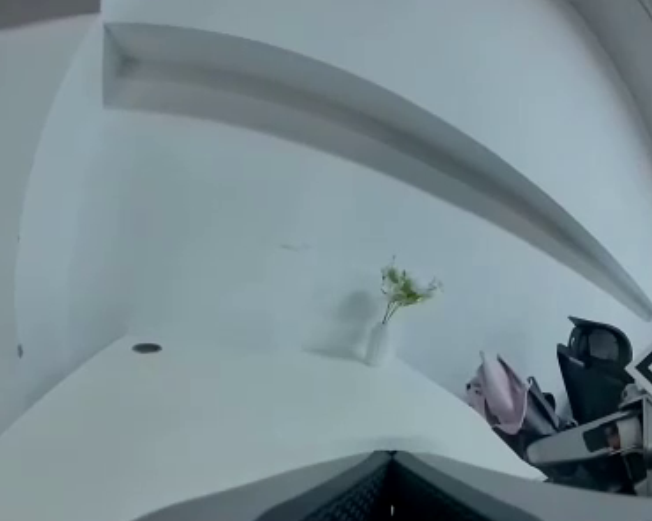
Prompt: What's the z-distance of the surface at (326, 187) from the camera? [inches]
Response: 29

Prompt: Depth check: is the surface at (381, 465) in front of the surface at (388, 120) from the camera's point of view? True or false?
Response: true

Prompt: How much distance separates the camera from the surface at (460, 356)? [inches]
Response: 35

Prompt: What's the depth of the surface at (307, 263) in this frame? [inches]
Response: 29

